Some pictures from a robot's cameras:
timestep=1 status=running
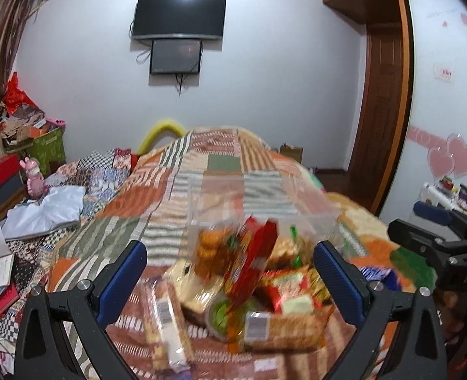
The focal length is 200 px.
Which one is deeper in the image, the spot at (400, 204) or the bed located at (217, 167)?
The spot at (400, 204)
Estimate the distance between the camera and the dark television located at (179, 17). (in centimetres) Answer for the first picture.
107.3 centimetres
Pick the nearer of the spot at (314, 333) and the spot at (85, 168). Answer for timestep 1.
The spot at (314, 333)
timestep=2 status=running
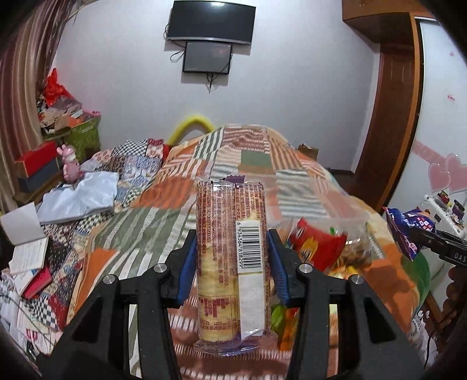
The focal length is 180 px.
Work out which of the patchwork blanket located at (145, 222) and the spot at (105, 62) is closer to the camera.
The patchwork blanket located at (145, 222)
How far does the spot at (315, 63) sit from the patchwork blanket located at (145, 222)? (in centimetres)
196.4 centimetres
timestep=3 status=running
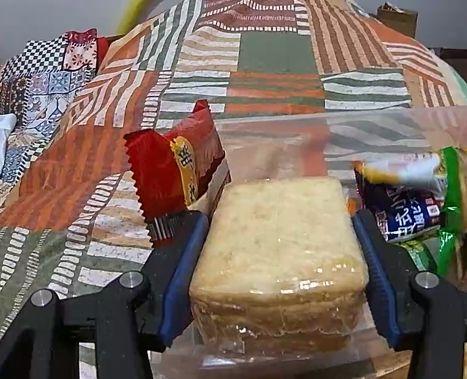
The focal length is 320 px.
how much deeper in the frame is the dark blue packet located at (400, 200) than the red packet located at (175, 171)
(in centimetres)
6.4 centimetres
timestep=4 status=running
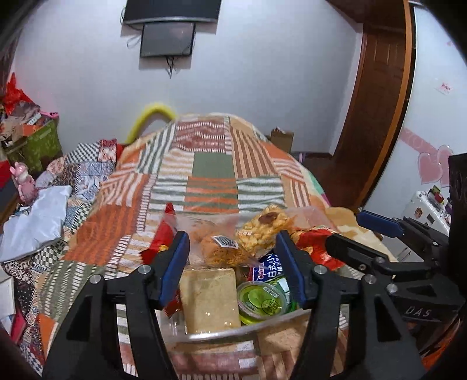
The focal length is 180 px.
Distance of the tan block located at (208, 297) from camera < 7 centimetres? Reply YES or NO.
NO
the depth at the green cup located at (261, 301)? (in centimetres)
15.8 centimetres
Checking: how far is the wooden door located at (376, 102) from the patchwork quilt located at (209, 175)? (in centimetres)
201.8 centimetres
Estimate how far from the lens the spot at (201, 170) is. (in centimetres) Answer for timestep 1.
60.2 centimetres
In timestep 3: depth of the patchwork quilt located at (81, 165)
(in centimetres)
32.3 centimetres
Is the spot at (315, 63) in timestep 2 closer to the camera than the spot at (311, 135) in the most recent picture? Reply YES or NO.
YES
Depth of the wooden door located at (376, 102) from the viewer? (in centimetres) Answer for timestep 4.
129.9 centimetres
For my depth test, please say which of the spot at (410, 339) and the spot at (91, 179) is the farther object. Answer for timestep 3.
The spot at (91, 179)
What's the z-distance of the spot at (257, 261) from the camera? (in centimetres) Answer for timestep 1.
15.5 centimetres
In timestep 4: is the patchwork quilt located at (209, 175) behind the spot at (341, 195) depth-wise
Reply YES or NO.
NO
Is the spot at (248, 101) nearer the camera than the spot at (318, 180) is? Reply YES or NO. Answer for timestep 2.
NO
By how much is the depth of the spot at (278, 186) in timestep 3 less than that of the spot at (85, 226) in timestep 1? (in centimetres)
20.7 centimetres
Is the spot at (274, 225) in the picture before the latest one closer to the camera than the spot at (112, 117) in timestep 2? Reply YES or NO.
YES
